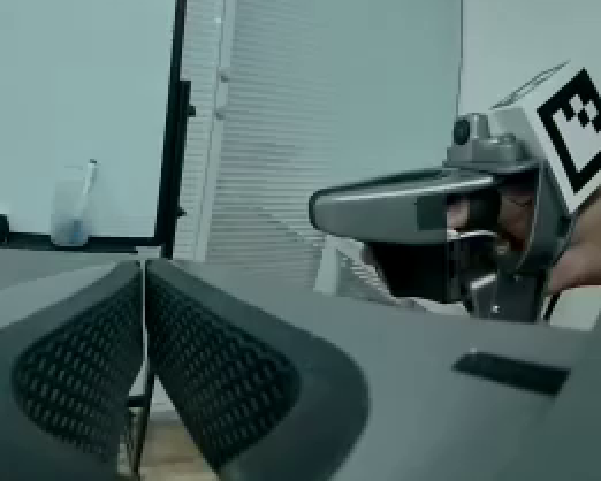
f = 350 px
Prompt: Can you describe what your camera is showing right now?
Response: Two dark textured gripper fingers are in the foreground, with a whiteboard behind them on the left and a hand holding another gripper-like device with a black-and-white tag on the right.

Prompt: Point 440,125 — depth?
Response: 1461 mm

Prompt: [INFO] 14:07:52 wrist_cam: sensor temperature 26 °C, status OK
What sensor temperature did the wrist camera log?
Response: The log gives a sensor temperature of 26 °C.

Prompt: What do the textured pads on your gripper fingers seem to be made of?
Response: They look like they're made of rubber or a soft plastic.

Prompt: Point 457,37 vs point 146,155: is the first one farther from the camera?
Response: yes

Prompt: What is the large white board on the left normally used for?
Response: Writing and drawing on

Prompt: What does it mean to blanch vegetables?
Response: Boil briefly, then chill in ice water

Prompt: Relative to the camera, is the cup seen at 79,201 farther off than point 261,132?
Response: no

